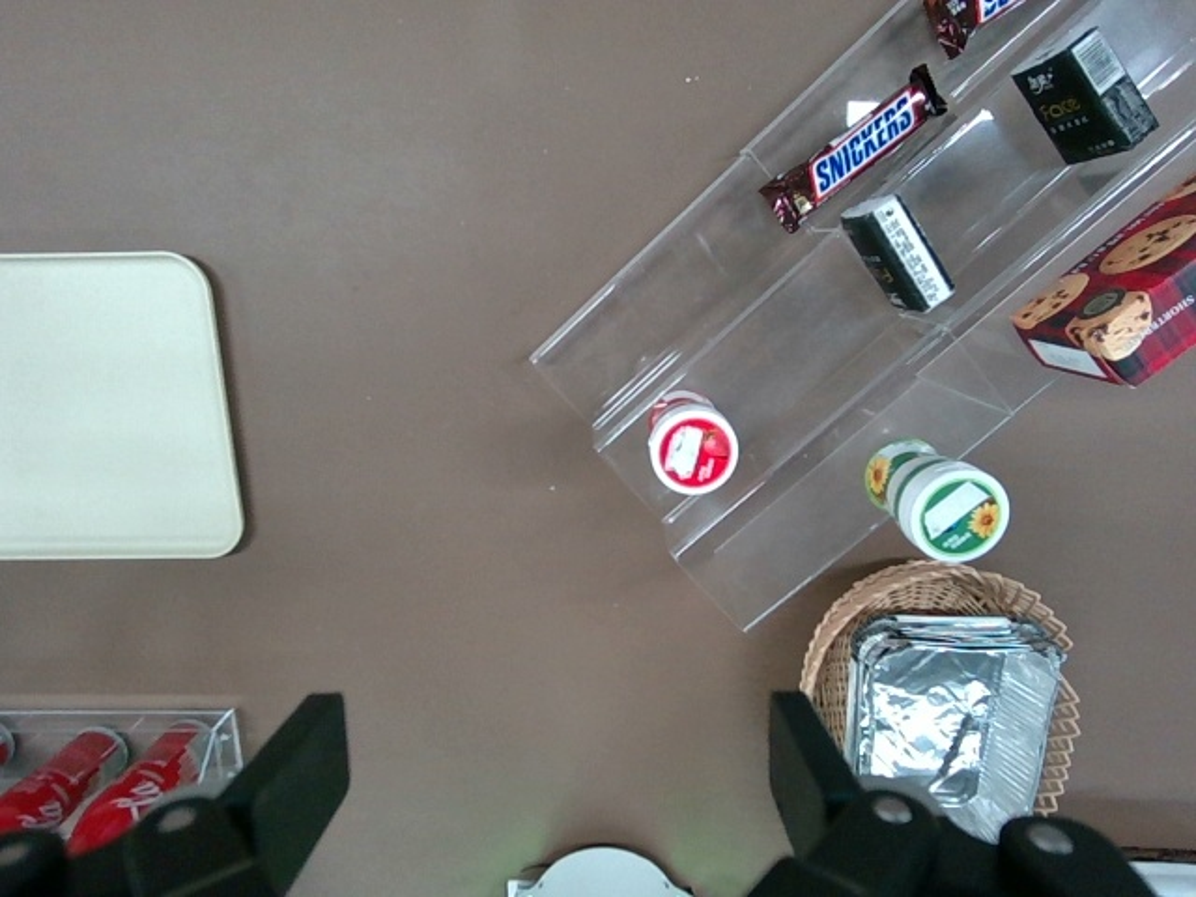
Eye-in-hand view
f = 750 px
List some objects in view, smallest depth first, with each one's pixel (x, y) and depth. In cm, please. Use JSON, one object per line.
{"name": "white jar", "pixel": [953, 511], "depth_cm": 38.3}
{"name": "white jar", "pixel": [694, 449], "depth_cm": 42.0}
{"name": "small black box", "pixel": [886, 236], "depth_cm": 43.2}
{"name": "chocolate bar", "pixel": [793, 195], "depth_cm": 50.3}
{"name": "silver foil package", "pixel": [953, 709], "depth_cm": 59.9}
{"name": "clear acrylic shelf", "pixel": [813, 370], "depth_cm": 60.7}
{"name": "wicker basket", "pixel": [929, 587], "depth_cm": 63.4}

